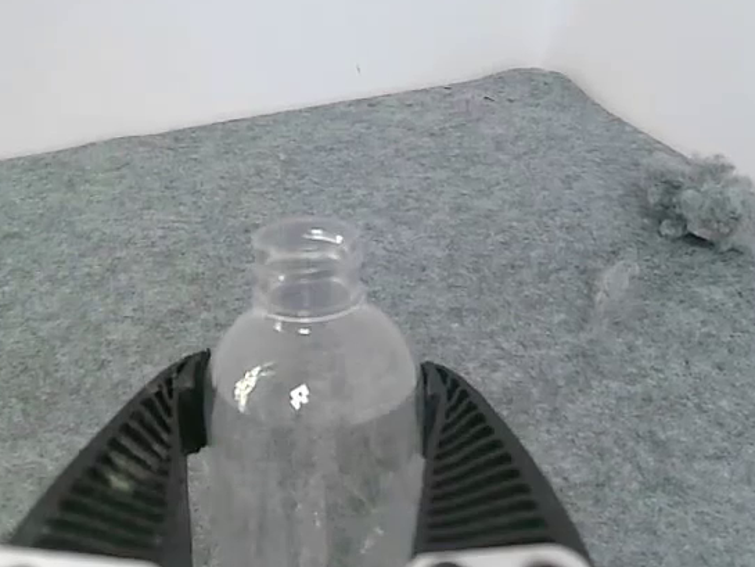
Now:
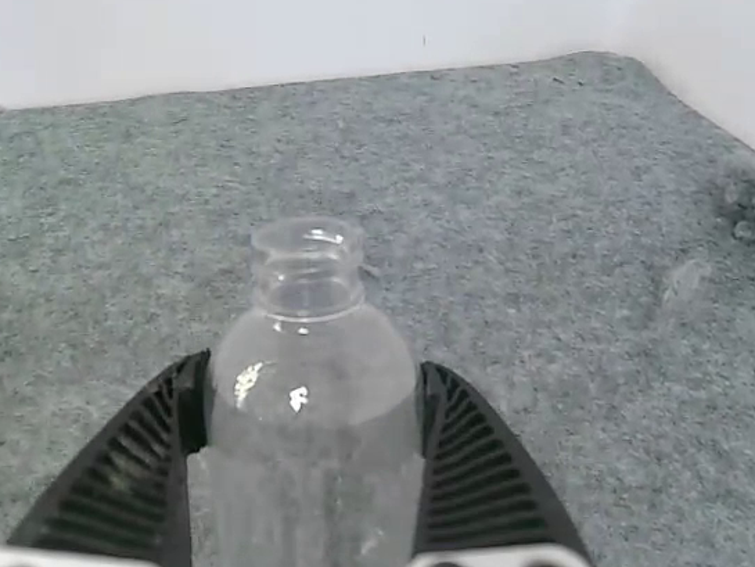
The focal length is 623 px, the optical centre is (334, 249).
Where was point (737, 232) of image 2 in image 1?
[663, 230]
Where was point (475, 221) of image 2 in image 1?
[417, 240]
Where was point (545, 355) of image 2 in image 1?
[488, 365]
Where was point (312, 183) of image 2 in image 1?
[257, 217]
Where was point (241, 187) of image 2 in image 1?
[187, 227]
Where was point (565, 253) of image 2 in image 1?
[504, 264]
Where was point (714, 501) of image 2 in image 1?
[654, 490]
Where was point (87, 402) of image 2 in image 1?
[42, 455]
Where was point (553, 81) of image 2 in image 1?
[484, 99]
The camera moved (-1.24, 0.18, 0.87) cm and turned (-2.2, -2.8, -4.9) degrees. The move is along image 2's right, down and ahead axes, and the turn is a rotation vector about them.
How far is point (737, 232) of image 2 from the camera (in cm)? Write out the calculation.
In image 1: (663, 230)
Lens distortion: small
Without the rotation = (663, 230) rotated by (2.2, 2.8, 4.9) degrees = (705, 236)
Shift in x = 705 - 737 = -32 px
Pixels from centre = 705 - 334 = 371 px
Depth = (focal length * move right - pixels from centre * move ahead) / shift = (623 * (-1.24) - 371 * 0.87) / (-32) = (-772.52 - 322.77) / (-32) = -1095.29 / (-32) = 34.2 cm
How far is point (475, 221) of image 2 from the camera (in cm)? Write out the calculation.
In image 1: (417, 240)
Lens distortion: small
Without the rotation = (417, 240) rotated by (2.2, 2.8, 4.9) degrees = (450, 224)
Shift in x = 450 - 475 = -25 px
Pixels from centre = 450 - 334 = 116 px
Depth = (focal length * move right - pixels from centre * move ahead) / shift = (623 * (-1.24) - 116 * 0.87) / (-25) = (-772.52 - 100.92) / (-25) = -873.44 / (-25) = 34.9 cm
